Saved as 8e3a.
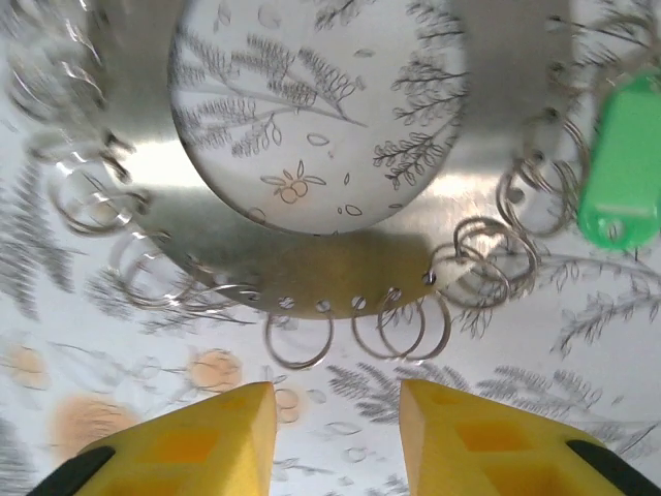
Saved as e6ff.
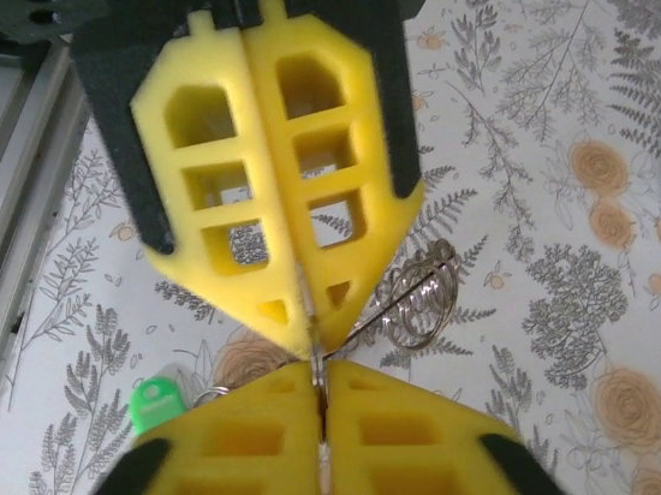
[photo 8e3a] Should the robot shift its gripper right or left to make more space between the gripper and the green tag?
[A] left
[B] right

A

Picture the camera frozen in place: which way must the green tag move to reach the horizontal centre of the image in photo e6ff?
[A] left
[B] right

B

